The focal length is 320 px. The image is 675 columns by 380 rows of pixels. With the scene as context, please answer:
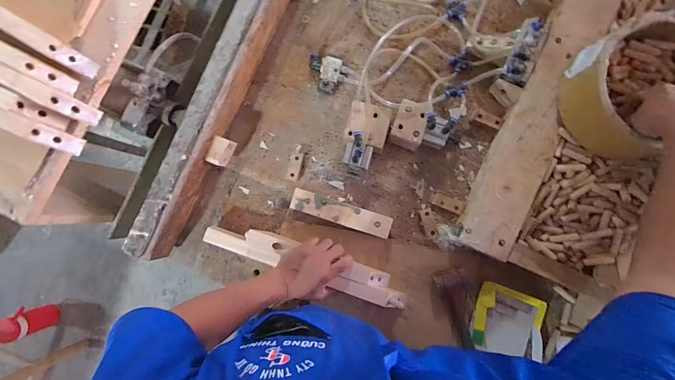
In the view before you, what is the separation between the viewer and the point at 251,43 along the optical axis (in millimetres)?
667

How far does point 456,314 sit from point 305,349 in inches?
18.44

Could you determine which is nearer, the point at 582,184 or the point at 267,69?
the point at 582,184

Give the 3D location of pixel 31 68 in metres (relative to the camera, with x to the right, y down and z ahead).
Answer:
(-0.485, -0.192, 0.508)

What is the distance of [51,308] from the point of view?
146.2cm

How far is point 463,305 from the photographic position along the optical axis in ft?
2.19

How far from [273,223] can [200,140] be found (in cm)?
22.9

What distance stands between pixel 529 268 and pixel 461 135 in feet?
0.96

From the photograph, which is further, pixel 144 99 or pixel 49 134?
pixel 144 99

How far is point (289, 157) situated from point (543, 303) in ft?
2.00

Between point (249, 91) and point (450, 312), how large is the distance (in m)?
0.64

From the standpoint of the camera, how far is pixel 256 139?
28.63 inches

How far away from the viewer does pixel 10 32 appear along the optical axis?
50.6 cm

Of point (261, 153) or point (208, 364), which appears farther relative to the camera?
point (261, 153)

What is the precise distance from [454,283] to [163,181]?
612mm

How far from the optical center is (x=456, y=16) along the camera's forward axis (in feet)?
2.33

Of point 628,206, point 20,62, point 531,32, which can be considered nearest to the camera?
point 20,62

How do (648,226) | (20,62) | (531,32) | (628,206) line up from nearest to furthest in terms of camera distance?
(648,226) → (20,62) → (628,206) → (531,32)

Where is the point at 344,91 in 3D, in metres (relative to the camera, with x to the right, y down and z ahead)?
(0.016, -0.221, 0.726)

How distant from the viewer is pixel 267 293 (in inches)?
22.48

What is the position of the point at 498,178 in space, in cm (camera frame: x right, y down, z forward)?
(31.2, -2.2, 63.2)

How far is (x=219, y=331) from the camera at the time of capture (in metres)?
0.49

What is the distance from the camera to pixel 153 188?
2.065 ft
